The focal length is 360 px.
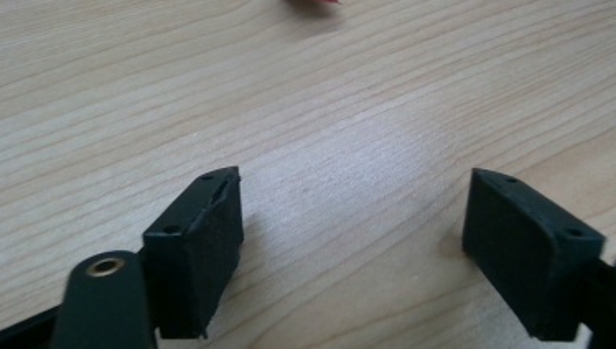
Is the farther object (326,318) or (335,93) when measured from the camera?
(335,93)

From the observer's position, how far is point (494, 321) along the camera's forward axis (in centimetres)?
9.4

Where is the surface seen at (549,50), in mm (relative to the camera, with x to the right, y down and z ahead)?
(97, -50, 139)

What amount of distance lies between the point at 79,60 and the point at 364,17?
11.5 cm

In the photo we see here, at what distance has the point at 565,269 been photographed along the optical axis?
0.061 metres

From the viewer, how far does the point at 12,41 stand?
0.145 metres

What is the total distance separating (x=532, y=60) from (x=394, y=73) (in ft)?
0.183

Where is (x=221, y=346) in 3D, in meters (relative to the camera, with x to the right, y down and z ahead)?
(-0.022, 0.045, 0.093)

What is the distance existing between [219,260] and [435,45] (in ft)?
0.389

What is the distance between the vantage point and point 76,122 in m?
0.126

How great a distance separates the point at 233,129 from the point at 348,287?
0.065 m

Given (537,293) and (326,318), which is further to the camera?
(326,318)

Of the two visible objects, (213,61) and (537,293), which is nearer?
(537,293)

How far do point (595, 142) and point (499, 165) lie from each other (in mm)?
36

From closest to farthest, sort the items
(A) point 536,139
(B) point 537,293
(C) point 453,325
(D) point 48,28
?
(B) point 537,293
(C) point 453,325
(A) point 536,139
(D) point 48,28

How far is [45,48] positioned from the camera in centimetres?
14.3

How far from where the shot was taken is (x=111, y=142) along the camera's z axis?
4.80 inches

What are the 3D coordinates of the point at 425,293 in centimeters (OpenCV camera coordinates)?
(3.2, 3.3, 9.7)

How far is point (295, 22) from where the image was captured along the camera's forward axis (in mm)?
148

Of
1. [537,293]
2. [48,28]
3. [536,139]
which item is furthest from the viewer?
[48,28]

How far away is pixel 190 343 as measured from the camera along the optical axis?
94 millimetres

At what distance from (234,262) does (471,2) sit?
147mm

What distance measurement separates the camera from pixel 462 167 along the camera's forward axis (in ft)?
0.377
